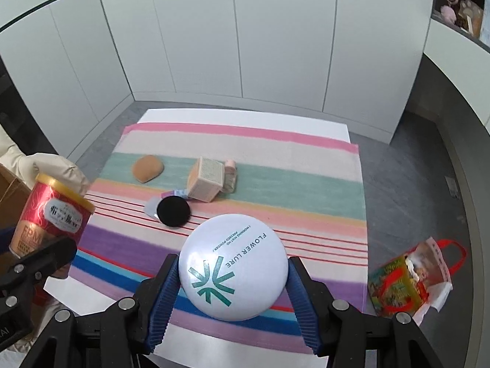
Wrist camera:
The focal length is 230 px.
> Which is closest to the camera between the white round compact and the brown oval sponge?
white round compact
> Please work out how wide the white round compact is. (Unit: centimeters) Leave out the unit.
5.5
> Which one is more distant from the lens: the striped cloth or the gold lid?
striped cloth
